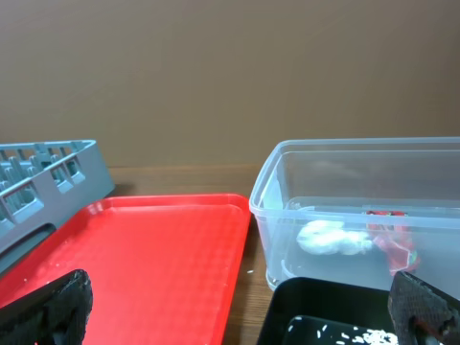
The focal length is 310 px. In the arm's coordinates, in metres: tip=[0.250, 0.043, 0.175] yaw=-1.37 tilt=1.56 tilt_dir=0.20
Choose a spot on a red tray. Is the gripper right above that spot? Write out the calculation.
Red tray: pixel (154, 245)
Going straight down, the gripper lands: below the picture
Offset right in the picture ~ -0.144 m
Offset up in the picture ~ 0.267 m
Picture right, in the arm's axes = (cos(yaw), sin(yaw)) = (cos(-1.37), sin(-1.37)) = (0.199, -0.980)
Picture up, in the arm's axes = (-sin(yaw), cos(yaw)) = (0.980, 0.199)
Move = offset right * picture right + offset up * picture up = -0.144 * (0.199, -0.980) + 0.267 * (0.980, 0.199) = (0.233, 0.194) m
Target = tip + move = (0.250, 0.043) + (0.233, 0.194) = (0.483, 0.237) m
Distance to move = sqrt(0.233**2 + 0.194**2) = 0.303 m
Lined up (within 0.02 m)? 0.303 >= 0.02, so no
